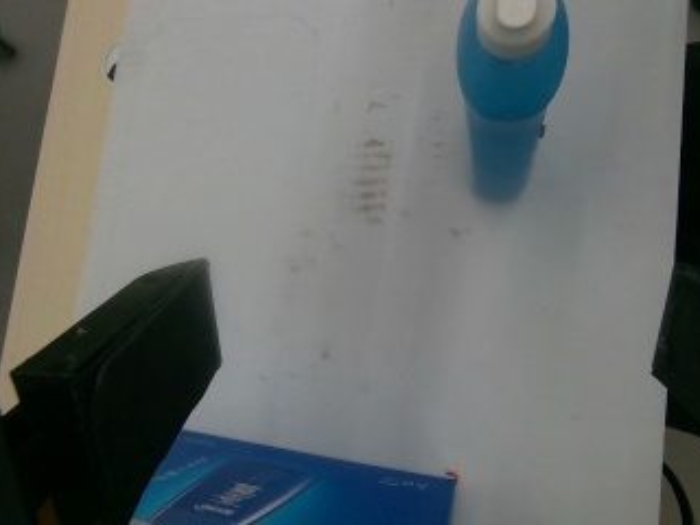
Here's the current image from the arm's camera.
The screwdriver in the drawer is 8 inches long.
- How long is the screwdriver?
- The screwdriver is 8 inches long.
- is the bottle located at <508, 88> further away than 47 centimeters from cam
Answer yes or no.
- No
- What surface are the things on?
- A smudged white tabletop or board
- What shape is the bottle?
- It is rounded and tall, with a narrower lower half.
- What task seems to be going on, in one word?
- Grasping
